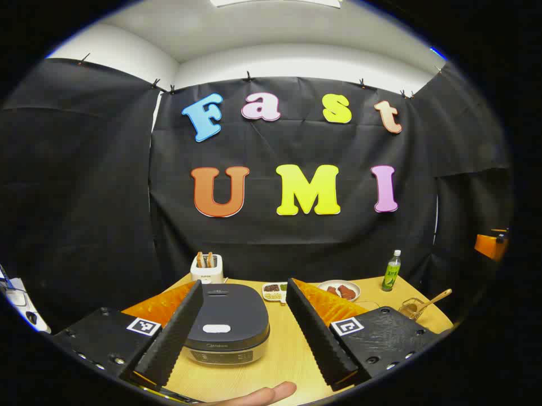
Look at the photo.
how far away is point (162, 103) from the camera in this shot
A rough figure will do. Write numbers in words.
=> thirty-five inches
what is distance of point (276, 75) to the camera
A rough figure will do. Write numbers in words.
=> thirty-seven inches
Need depth of point (313, 317) from the camera. A rough figure will do. Write numbers in words.
=> three inches
Depth to point (263, 176), please. A rough figure will do. Write numbers in words.
=> thirty-eight inches
What depth does the camera see point (349, 260) at? A rough figure will do. Write numbers in words.
=> thirty-seven inches
